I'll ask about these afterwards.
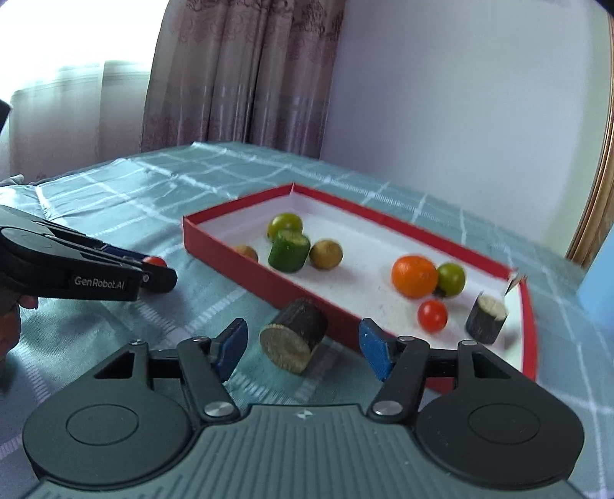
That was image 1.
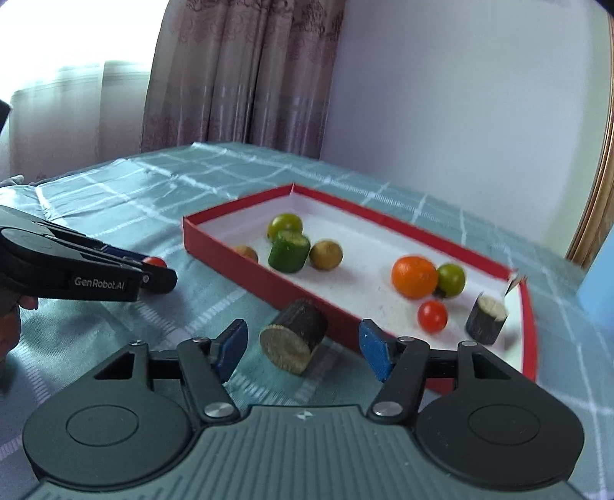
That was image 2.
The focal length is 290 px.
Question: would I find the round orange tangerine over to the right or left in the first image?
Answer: right

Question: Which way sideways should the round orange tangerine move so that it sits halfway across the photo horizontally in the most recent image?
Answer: left

